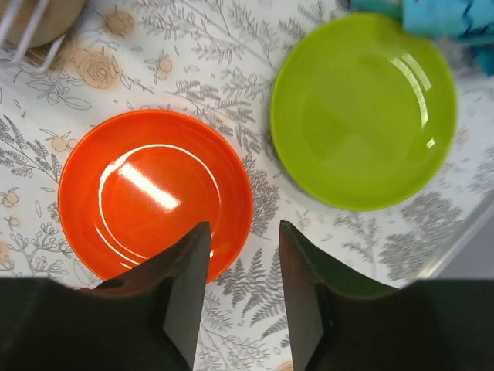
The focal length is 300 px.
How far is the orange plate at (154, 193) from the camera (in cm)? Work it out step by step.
Real size ≈ 14.9 cm
Edges: (58, 193), (251, 197)
Size in pixels = √((251 − 58)² + (197 − 193)²) = 193 px
Depth = focal length × real size ÷ size in pixels = 300 × 14.9 ÷ 193 = 23.2 cm
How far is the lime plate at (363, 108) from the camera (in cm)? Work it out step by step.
Real size ≈ 15.4 cm
Edges: (282, 68), (444, 159)
Size in pixels = √((444 − 282)² + (159 − 68)²) = 186 px
Depth = focal length × real size ÷ size in pixels = 300 × 15.4 ÷ 186 = 24.8 cm
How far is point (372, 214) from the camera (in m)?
0.273
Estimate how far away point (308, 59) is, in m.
0.236
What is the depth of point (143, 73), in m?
0.238
